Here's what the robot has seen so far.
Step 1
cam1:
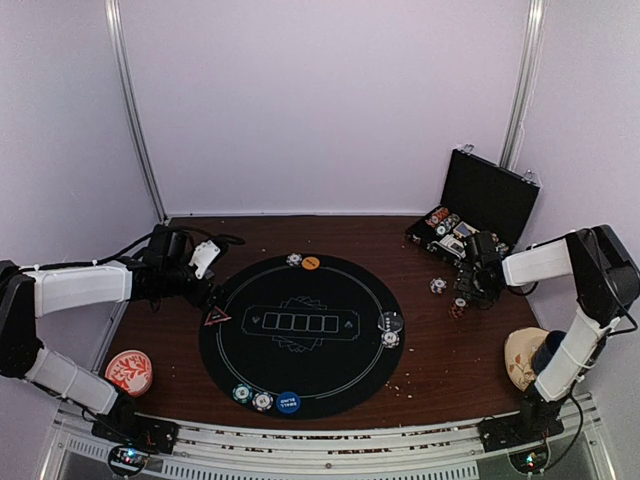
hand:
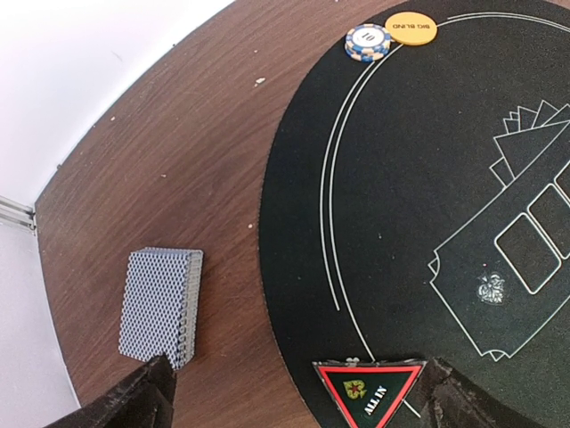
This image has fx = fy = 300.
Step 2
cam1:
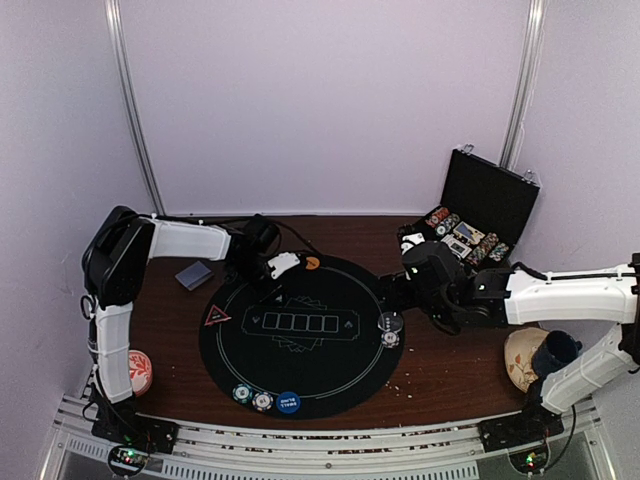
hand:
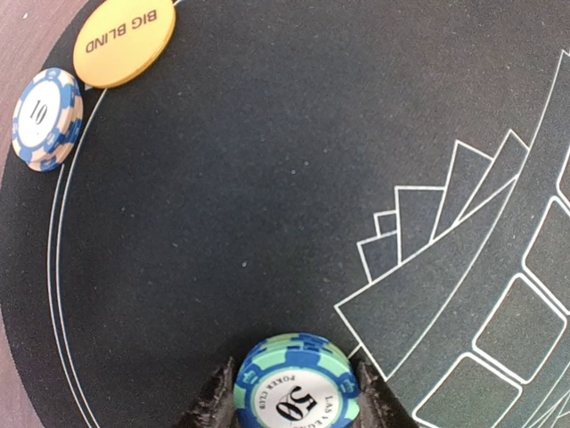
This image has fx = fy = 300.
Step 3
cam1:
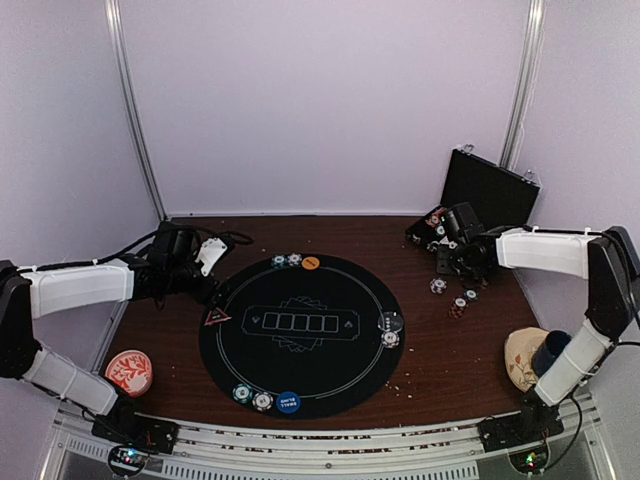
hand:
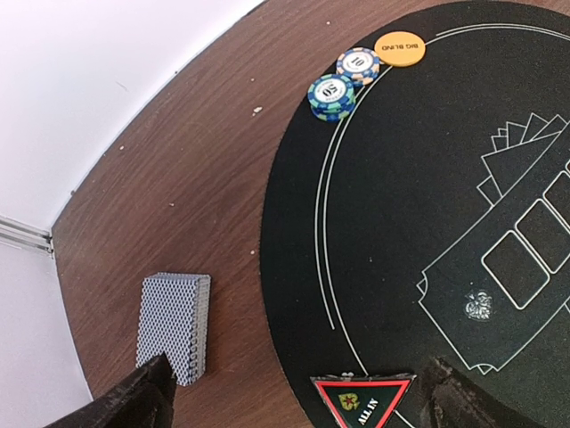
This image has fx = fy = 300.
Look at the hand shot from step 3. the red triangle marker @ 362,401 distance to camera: 16 cm.
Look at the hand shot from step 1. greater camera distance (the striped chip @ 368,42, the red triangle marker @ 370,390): The striped chip.
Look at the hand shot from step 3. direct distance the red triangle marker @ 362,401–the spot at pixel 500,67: 29 cm.
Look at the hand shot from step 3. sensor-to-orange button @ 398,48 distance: 24 cm.
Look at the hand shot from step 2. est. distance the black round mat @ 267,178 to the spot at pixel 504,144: 9 cm.
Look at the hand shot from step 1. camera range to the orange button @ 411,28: 22 cm.
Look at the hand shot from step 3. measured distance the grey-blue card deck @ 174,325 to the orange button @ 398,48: 31 cm.
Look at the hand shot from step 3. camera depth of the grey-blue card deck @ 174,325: 22 cm.
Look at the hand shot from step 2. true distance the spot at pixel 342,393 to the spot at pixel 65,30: 19 cm.
